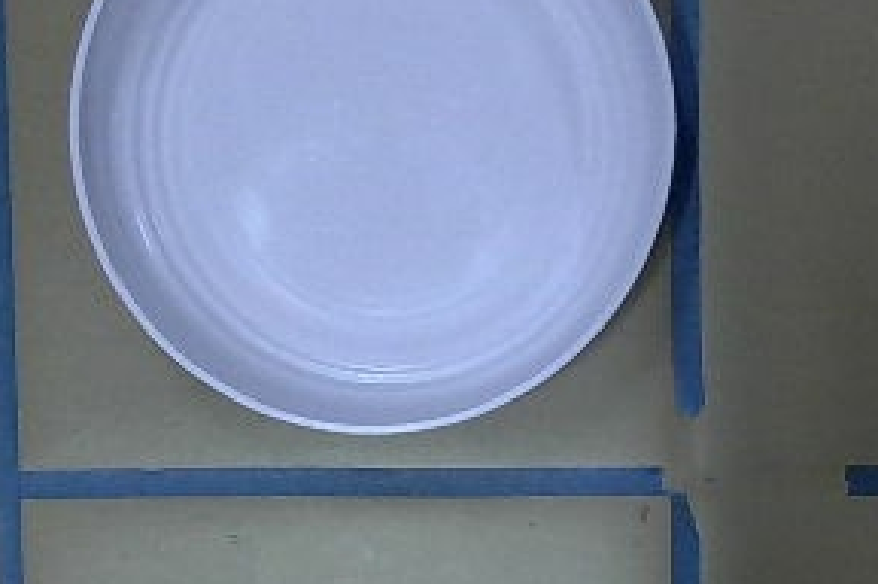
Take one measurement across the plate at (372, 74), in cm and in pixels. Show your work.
Actual size ≈ 20.0 cm
Opposite edges: (71, 124), (672, 124)
Apparent size = 672 - 71 = 601 px
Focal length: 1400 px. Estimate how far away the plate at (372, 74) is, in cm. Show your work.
Distance from the camera = focal length × actual size / apparent size = 1400 × 20.0 / 601 = 46.6 cm
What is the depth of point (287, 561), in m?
0.50
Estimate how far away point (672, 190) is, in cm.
48.5
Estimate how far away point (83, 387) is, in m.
0.50
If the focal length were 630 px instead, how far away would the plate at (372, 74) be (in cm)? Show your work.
Distance from the camera = focal length × actual size / apparent size = 630 × 20.0 / 601 = 21.0 cm
